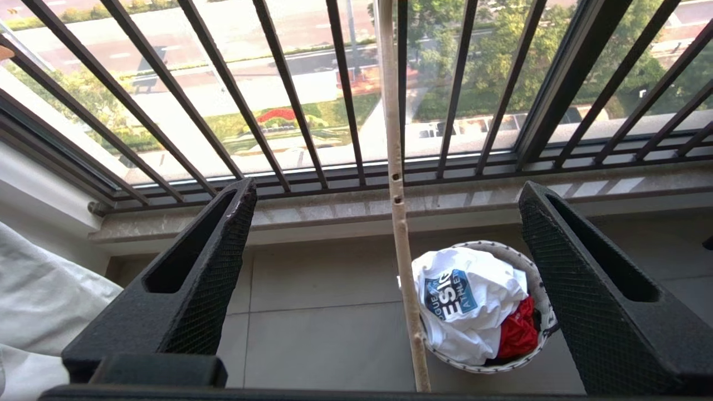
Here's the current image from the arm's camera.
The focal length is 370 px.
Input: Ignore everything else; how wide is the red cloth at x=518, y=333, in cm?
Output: 9.6 cm
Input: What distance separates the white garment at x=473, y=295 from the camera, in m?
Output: 0.921 m
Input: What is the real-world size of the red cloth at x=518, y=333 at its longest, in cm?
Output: 14.8 cm
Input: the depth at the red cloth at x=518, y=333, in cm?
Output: 92.8 cm
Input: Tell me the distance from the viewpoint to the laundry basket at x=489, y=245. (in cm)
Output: 106.2 cm
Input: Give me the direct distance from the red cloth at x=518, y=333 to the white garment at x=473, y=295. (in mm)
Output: 157 mm
